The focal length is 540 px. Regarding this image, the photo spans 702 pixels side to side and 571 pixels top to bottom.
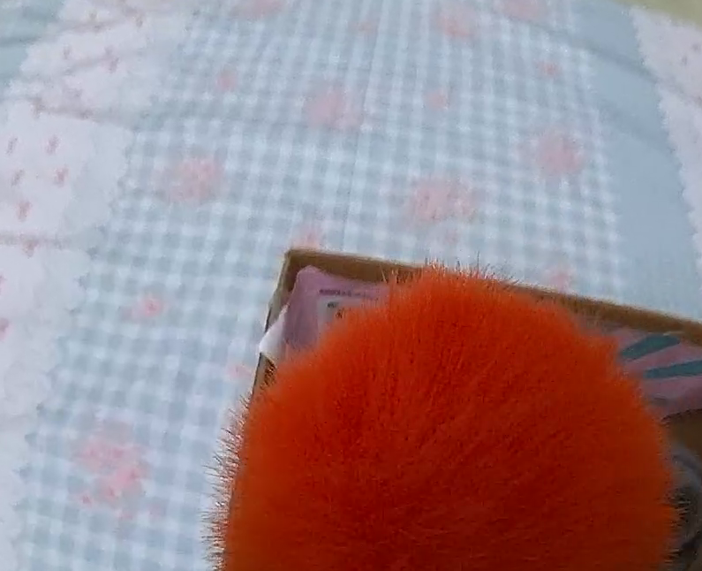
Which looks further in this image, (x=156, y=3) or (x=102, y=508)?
(x=156, y=3)

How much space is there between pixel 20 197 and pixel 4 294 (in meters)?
0.081

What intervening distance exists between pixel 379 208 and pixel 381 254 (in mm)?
36

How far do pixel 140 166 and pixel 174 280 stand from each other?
102 mm

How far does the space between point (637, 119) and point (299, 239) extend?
0.317 m

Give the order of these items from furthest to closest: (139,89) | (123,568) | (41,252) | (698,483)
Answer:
(139,89), (41,252), (123,568), (698,483)

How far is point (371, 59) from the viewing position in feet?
1.413

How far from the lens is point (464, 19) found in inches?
18.61

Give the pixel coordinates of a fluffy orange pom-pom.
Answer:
(445,498)

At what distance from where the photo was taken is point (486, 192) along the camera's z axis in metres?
0.378

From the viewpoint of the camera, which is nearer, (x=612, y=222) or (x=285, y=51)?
(x=612, y=222)

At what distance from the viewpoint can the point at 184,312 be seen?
0.317 metres

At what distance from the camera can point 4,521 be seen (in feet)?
0.825

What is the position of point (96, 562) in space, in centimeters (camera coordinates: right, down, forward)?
(-14.7, 14.3, 24.7)

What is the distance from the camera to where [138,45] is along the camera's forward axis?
43.3 centimetres

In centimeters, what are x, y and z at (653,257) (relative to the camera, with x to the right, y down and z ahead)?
(21.9, -2.6, 35.4)

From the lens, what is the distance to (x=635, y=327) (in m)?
0.223

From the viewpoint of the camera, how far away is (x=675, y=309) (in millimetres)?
332
